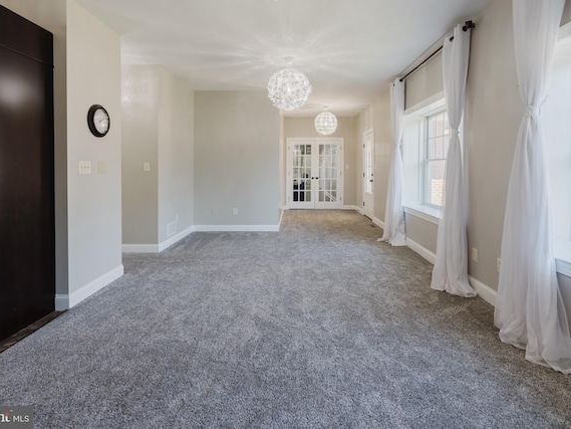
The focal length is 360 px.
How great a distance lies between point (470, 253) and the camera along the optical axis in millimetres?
3485

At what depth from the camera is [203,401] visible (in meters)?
1.73

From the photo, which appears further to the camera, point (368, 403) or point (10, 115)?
point (10, 115)

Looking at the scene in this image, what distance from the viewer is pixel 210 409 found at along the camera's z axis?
167cm

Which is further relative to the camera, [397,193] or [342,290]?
[397,193]

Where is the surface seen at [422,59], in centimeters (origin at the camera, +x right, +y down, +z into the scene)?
(178, -200, 469)

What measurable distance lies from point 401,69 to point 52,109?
447cm

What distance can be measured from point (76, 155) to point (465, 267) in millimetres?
3629

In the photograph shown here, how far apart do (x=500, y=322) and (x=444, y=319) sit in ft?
1.22

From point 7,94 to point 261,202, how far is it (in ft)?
15.5

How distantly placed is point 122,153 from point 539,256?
4.90 m

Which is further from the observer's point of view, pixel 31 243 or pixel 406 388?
pixel 31 243

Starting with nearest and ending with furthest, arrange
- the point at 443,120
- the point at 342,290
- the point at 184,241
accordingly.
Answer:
the point at 342,290
the point at 443,120
the point at 184,241

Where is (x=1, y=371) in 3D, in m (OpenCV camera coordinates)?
(-1.56, 0.86, 2.00)

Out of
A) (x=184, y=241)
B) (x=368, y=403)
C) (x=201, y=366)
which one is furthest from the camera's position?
(x=184, y=241)

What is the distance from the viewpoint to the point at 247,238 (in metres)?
6.16

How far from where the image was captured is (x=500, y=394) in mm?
1787

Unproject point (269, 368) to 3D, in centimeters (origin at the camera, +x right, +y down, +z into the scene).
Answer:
(-9, 86, 204)

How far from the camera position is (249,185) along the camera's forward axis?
6.86m

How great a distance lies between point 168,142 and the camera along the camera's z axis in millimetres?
5435

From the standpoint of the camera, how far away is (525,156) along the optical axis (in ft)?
7.63

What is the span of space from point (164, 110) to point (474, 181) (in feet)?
13.5

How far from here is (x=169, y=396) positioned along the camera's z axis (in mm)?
1767
